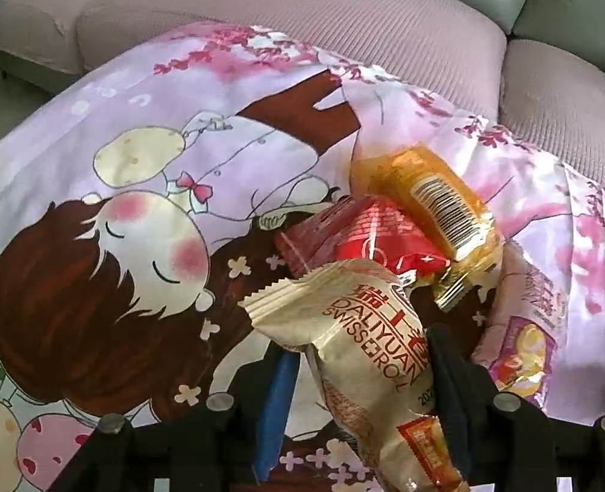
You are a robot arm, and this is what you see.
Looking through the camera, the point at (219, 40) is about 0.349 metres away.
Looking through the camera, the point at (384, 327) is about 0.099 metres away.
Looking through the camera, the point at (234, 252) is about 0.210 metres away.
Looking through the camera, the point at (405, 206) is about 0.203 metres away.
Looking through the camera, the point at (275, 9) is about 0.458 metres away.
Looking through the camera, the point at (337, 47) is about 0.405 metres away.
